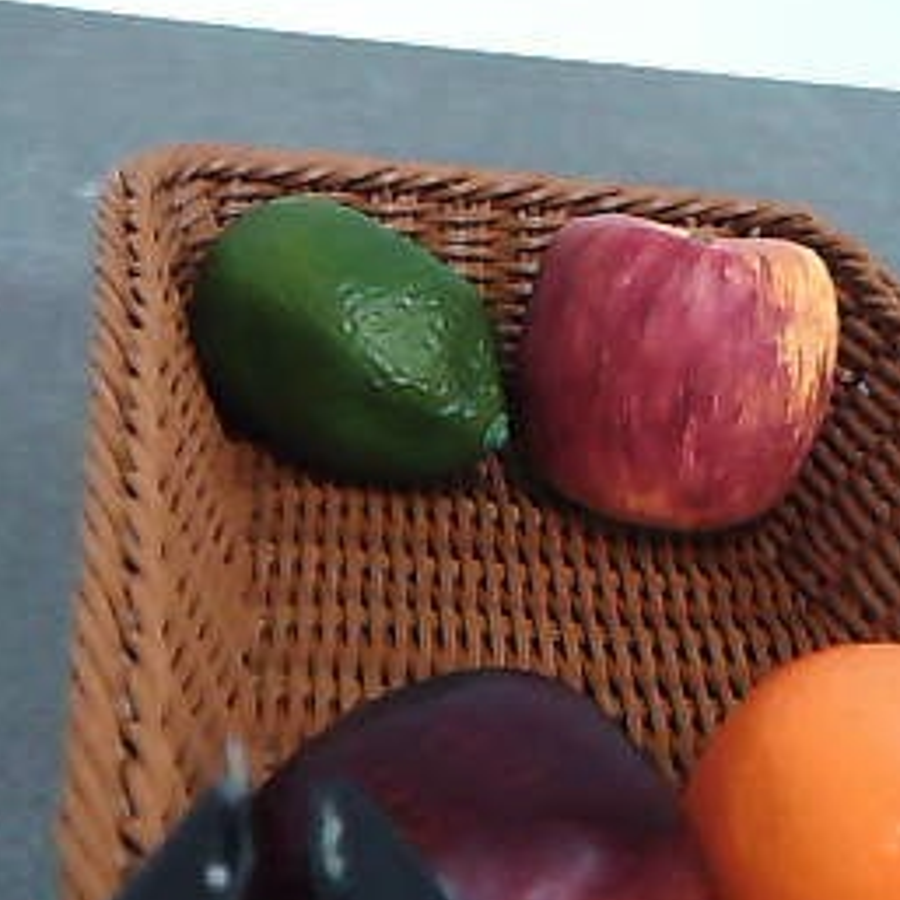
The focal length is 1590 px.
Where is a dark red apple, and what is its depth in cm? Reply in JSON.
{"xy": [677, 355], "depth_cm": 33.6}
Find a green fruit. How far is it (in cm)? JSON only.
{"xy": [341, 344], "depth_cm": 35.0}
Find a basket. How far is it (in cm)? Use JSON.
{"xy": [264, 593], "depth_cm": 33.7}
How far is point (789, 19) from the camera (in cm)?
73.5
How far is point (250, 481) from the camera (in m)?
0.371
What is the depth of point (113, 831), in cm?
20.1
